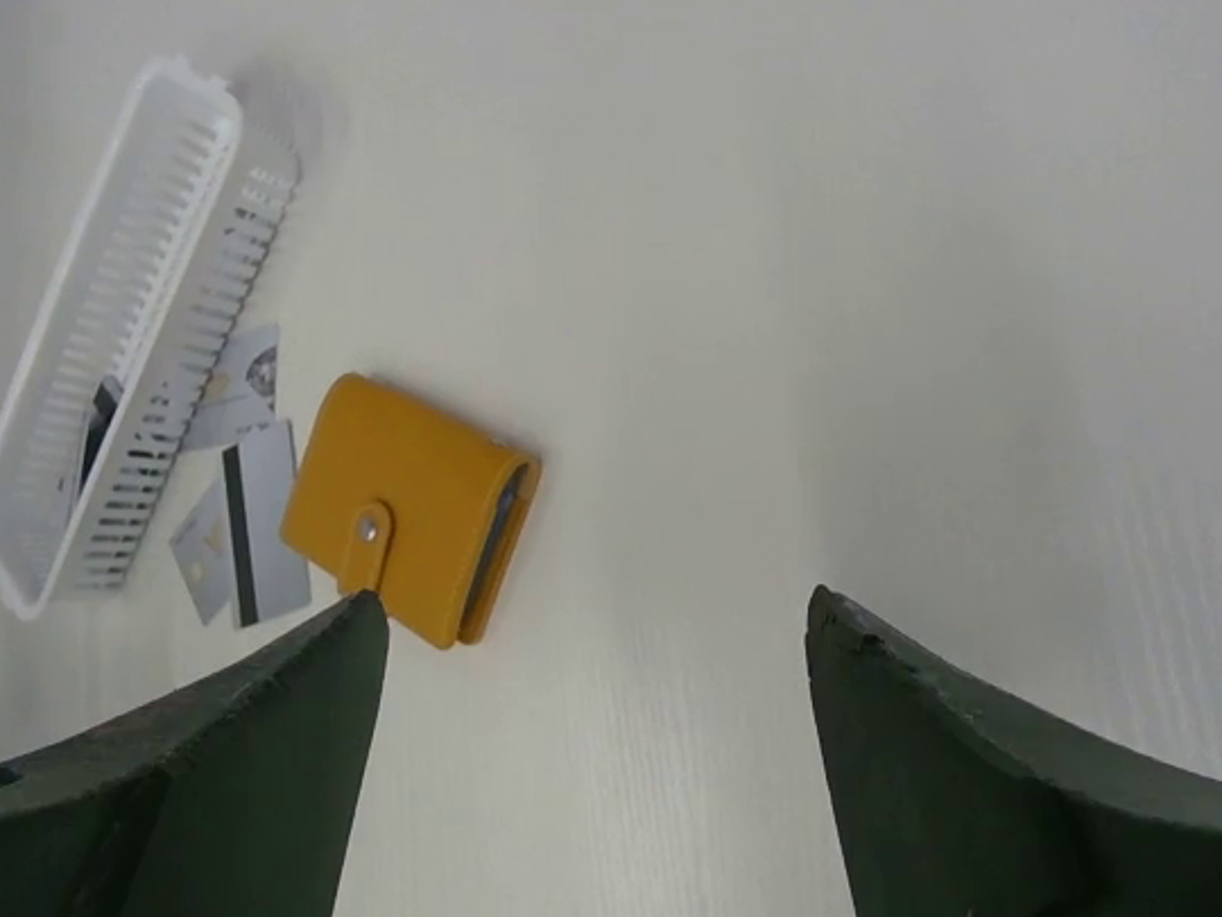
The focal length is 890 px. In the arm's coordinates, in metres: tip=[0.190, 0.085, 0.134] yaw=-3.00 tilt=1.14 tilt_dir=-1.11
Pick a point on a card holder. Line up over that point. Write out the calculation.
Card holder: pixel (408, 503)
Spot straight below the gripper: (844, 623)
Offset right in the image ≈ -0.155 m
Offset up in the image ≈ 0.043 m
Image right, in the arm's axes = (cos(yaw), sin(yaw)) = (cos(-3.00), sin(-3.00)) = (-0.990, -0.141)
Image up, in the arm's axes = (-sin(yaw), cos(yaw)) = (0.141, -0.990)
Move = offset right · image right + offset up · image up = -0.155 · (-0.990, -0.141) + 0.043 · (0.141, -0.990) = (0.160, -0.021) m
New position = tip + move = (0.190, 0.085) + (0.160, -0.021) = (0.350, 0.064) m
Distance to move = √(0.160² + (-0.021)²) = 0.161 m
Lined up already (within 0.02 m)? 0.161 ≥ 0.02, so no
